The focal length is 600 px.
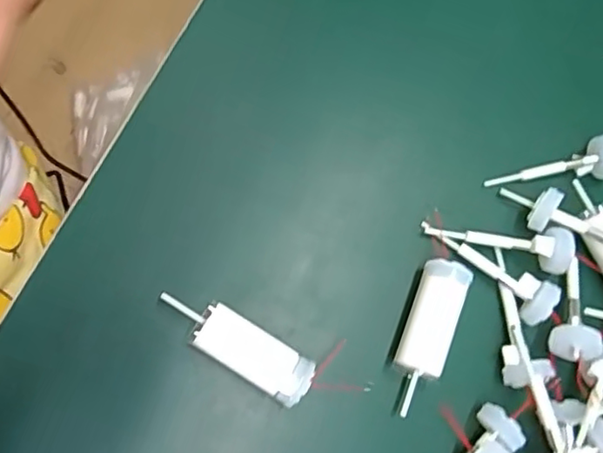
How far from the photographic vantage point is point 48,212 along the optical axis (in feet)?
1.513

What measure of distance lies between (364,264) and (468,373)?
6.8cm

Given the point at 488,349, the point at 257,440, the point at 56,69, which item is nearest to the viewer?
the point at 257,440

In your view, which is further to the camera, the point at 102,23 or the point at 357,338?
the point at 102,23

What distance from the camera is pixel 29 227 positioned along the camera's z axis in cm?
43.7

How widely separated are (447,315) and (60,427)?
0.551ft

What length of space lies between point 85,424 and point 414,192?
181 millimetres

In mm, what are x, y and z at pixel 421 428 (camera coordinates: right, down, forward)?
(52, 87, 262)

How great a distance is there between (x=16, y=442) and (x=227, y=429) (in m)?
0.084

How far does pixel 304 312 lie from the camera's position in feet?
0.872

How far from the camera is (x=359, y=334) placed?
0.878 ft

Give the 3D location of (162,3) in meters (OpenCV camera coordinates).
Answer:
(-0.266, -0.426, 1.141)

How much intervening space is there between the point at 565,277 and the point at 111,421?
0.213 meters

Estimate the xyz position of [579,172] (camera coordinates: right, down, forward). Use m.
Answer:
(0.139, -0.027, 0.303)

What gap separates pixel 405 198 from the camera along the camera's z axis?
29.2 centimetres

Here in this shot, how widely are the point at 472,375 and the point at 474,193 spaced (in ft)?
0.286

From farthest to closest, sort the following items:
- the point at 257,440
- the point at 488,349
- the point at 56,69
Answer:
the point at 56,69, the point at 488,349, the point at 257,440

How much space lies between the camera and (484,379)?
0.893 ft

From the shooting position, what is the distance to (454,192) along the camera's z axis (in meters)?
0.299

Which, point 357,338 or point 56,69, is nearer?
point 357,338

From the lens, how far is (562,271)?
0.284m

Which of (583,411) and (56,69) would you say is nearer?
(583,411)

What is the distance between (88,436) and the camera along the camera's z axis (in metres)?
0.244
